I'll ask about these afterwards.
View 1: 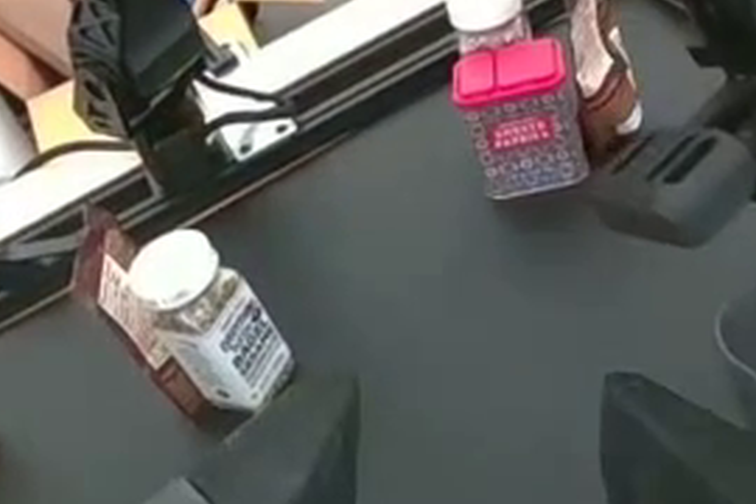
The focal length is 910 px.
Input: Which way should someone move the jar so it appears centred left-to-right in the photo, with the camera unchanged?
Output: right
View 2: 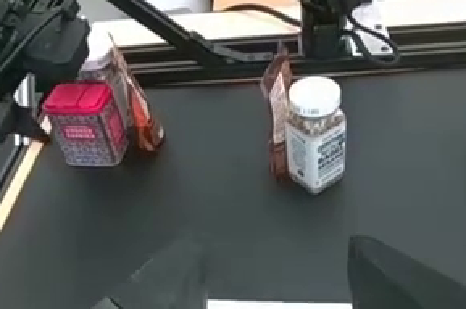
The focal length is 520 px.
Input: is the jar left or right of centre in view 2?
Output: right
